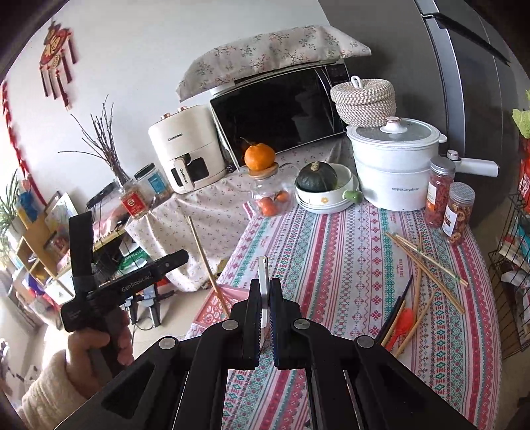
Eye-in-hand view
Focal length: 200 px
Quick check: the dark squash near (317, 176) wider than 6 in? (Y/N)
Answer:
N
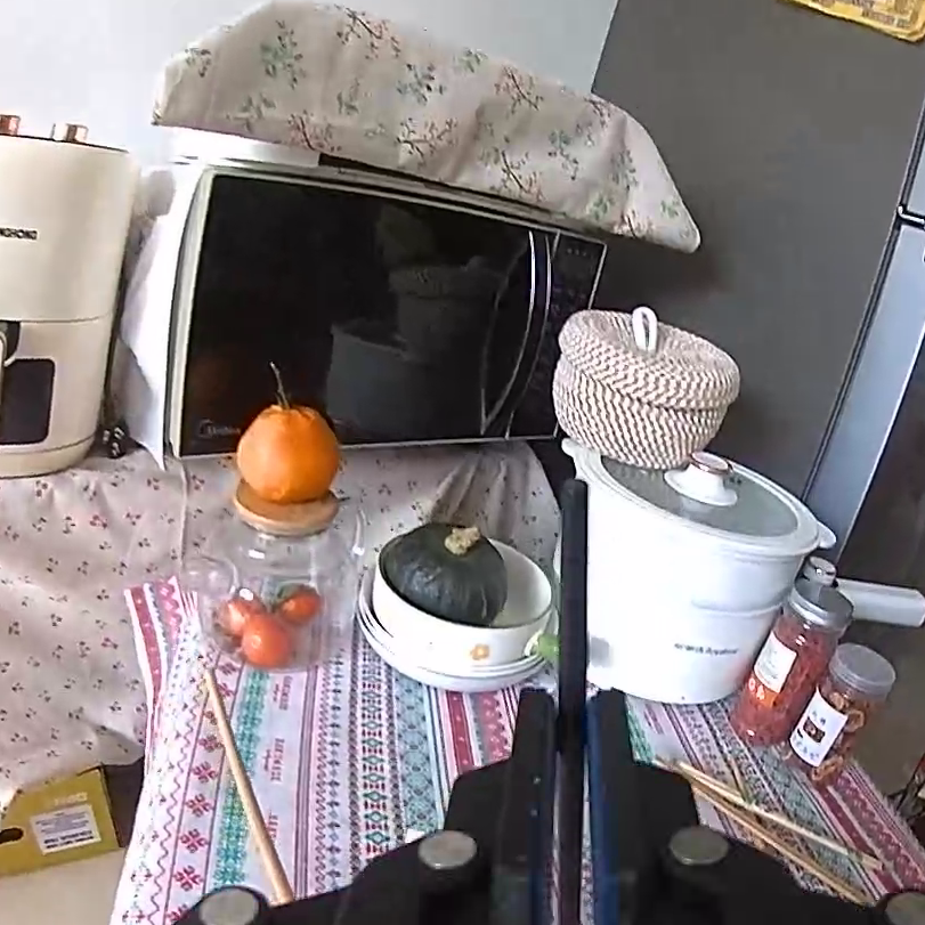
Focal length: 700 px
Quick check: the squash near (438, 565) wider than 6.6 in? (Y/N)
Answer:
N
